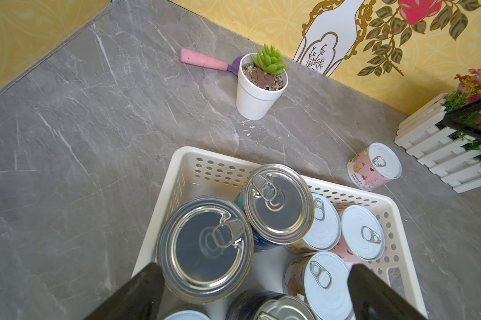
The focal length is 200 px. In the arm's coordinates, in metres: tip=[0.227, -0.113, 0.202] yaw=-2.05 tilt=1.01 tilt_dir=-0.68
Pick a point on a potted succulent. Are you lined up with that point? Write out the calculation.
Potted succulent: at (261, 75)
Spot straight below the gripper: (221, 277)
Gap right in the picture ≈ 0.054 m
Gap up in the picture ≈ 0.296 m
Picture right, in the arm's axes = (cos(yaw), sin(yaw)) = (cos(-2.05), sin(-2.05)) = (-0.461, -0.887)
Picture up, in the arm's axes = (-sin(yaw), cos(yaw)) = (0.887, -0.461)
Move = gap right · picture right + gap up · picture up = 0.054 · (-0.461, -0.887) + 0.296 · (0.887, -0.461) = (0.238, -0.184) m
Target = tip + move = (0.227, -0.113) + (0.238, -0.184) = (0.465, -0.297) m
Length of the move = √(0.238² + (-0.184)²) = 0.301 m
Lined up (within 0.02 m)? 0.301 ≥ 0.02, so no
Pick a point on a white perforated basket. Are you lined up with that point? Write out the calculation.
White perforated basket: at (203, 171)
Spot straight below the gripper: (221, 277)
Gap right in the picture ≈ -0.024 m
Gap up in the picture ≈ 0.125 m
Picture right, in the arm's axes = (cos(yaw), sin(yaw)) = (cos(-2.05), sin(-2.05)) = (-0.461, -0.887)
Picture up, in the arm's axes = (-sin(yaw), cos(yaw)) = (0.887, -0.461)
Move = gap right · picture right + gap up · picture up = -0.024 · (-0.461, -0.887) + 0.125 · (0.887, -0.461) = (0.122, -0.036) m
Target = tip + move = (0.227, -0.113) + (0.122, -0.036) = (0.349, -0.149) m
Length of the move = √(0.122² + (-0.036)²) = 0.127 m
Lined up (within 0.02 m)? 0.127 ≥ 0.02, so no
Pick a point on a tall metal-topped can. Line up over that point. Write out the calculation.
Tall metal-topped can: at (275, 199)
Spot straight below the gripper: (221, 277)
Gap right in the picture ≈ 0.056 m
Gap up in the picture ≈ 0.072 m
Picture right, in the arm's axes = (cos(yaw), sin(yaw)) = (cos(-2.05), sin(-2.05)) = (-0.461, -0.887)
Picture up, in the arm's axes = (-sin(yaw), cos(yaw)) = (0.887, -0.461)
Move = gap right · picture right + gap up · picture up = 0.056 · (-0.461, -0.887) + 0.072 · (0.887, -0.461) = (0.038, -0.083) m
Target = tip + move = (0.227, -0.113) + (0.038, -0.083) = (0.265, -0.196) m
Length of the move = √(0.038² + (-0.083)²) = 0.091 m
Lined up already (within 0.02 m)? 0.091 ≥ 0.02, so no
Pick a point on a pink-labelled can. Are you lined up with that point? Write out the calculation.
Pink-labelled can: at (374, 167)
Spot straight below the gripper: (221, 277)
Gap right in the picture ≈ 0.284 m
Gap up in the picture ≈ 0.172 m
Picture right, in the arm's axes = (cos(yaw), sin(yaw)) = (cos(-2.05), sin(-2.05)) = (-0.461, -0.887)
Picture up, in the arm's axes = (-sin(yaw), cos(yaw)) = (0.887, -0.461)
Move = gap right · picture right + gap up · picture up = 0.284 · (-0.461, -0.887) + 0.172 · (0.887, -0.461) = (0.022, -0.331) m
Target = tip + move = (0.227, -0.113) + (0.022, -0.331) = (0.249, -0.444) m
Length of the move = √(0.022² + (-0.331)²) = 0.332 m
Lined up (within 0.02 m)? 0.332 ≥ 0.02, so no
